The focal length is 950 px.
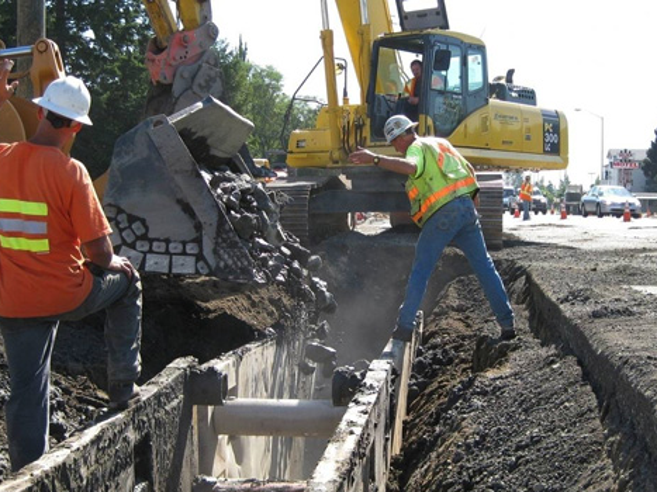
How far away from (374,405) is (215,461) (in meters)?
1.32

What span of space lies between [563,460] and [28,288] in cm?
252

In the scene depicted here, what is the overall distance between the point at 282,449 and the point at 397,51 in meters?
8.56

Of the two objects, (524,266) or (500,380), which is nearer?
(500,380)

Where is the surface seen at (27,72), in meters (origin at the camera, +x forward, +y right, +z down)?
(7.43, -2.38, -1.37)

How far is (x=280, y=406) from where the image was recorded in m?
5.70

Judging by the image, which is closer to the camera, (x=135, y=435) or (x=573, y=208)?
(x=135, y=435)

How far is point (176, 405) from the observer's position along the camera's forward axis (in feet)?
17.4

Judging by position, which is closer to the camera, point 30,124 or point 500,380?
point 500,380

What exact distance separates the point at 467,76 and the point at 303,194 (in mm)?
3294

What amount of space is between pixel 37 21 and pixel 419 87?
5.55 metres

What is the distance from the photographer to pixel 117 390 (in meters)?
4.57

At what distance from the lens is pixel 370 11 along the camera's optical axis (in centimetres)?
1484

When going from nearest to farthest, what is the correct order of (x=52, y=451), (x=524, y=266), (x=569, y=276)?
(x=52, y=451) → (x=569, y=276) → (x=524, y=266)

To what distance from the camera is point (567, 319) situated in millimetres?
6511

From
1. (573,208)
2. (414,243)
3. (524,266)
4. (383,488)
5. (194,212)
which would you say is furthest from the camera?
(573,208)

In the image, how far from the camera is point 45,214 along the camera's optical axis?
13.3 feet

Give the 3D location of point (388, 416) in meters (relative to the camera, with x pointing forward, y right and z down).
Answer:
(5.95, 0.38, 1.07)

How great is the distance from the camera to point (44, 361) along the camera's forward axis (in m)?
4.27

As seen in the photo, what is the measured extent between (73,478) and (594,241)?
1466 cm

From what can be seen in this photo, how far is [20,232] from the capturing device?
4.10 m

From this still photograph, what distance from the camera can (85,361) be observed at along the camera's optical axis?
21.6 feet

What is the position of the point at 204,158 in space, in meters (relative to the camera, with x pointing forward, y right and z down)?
(7.61, -1.00, -0.71)
